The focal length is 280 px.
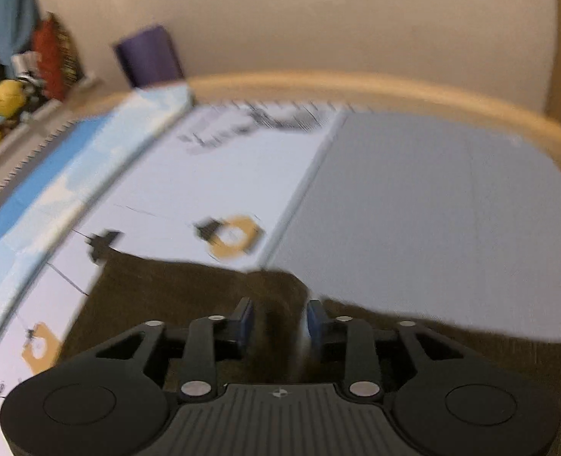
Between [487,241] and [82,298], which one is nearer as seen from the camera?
[487,241]

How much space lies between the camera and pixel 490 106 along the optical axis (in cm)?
32.6

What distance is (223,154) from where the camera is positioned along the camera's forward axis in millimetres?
409

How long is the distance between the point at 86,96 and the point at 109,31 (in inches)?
11.67

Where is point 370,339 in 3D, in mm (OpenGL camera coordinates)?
(27, -33, -78)

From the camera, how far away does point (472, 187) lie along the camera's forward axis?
0.270m

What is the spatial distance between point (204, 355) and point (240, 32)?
100.8cm

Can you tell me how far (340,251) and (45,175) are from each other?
2.583 ft

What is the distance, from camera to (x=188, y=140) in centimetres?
46.7

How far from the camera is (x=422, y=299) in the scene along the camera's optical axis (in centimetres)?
20.6

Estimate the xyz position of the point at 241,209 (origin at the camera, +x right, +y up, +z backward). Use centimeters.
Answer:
(-4.4, 2.1, -32.0)

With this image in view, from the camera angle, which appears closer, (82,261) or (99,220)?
(82,261)

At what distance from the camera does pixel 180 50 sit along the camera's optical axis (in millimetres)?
921

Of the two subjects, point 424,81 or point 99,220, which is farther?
point 424,81

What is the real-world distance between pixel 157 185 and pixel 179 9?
0.861 meters

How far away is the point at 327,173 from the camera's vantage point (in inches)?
13.08

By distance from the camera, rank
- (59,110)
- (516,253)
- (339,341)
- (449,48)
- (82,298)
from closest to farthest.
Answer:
(339,341) < (516,253) < (82,298) < (449,48) < (59,110)

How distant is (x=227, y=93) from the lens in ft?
1.715

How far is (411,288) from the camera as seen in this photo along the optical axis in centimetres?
21.5

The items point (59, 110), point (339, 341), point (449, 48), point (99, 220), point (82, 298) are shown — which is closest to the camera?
point (339, 341)

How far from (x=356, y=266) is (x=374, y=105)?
0.292 metres

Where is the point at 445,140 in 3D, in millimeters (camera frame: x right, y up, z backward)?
(225, 122, -333)

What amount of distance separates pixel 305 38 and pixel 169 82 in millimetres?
551
